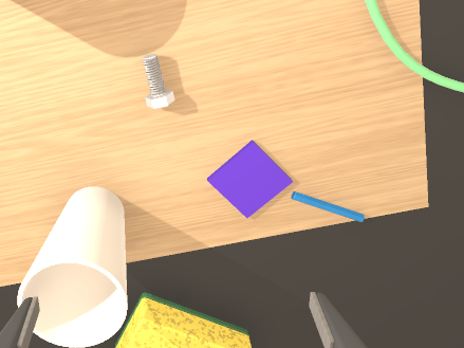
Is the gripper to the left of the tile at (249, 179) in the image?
Yes.

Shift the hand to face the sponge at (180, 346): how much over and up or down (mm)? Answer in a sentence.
Adjust 12 mm to the right and 229 mm down.

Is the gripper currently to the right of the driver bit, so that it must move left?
No.

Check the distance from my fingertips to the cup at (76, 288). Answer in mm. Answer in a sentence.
I'd put it at 237 mm.

